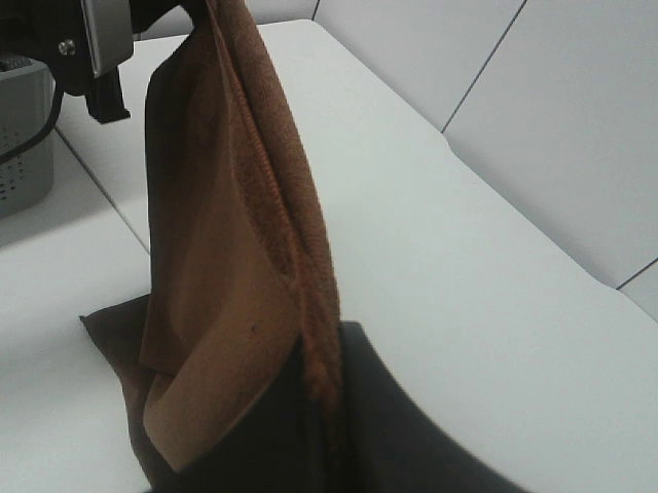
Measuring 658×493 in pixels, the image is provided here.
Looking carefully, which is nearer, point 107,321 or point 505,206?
point 107,321

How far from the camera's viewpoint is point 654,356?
25.75 inches

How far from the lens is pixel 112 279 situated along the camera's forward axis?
20.58 inches

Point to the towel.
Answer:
[238, 258]

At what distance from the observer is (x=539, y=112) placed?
68.1 cm

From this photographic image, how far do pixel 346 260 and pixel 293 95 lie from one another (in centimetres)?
31.1

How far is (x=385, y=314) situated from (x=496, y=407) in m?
0.149

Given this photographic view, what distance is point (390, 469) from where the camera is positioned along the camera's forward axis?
64 millimetres

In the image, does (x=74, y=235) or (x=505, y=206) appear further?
(x=505, y=206)

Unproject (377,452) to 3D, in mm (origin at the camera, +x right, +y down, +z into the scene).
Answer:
(6, 30, 69)

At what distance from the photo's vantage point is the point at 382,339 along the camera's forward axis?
562 millimetres

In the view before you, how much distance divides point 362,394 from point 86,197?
0.570 meters

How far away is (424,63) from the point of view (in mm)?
785

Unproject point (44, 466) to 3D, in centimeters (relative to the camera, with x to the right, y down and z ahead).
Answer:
(-21.9, 18.4, 40.0)

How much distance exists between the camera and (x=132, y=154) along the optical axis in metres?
0.640

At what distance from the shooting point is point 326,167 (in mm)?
709

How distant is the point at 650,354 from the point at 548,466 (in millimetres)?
244

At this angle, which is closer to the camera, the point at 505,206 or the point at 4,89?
the point at 4,89
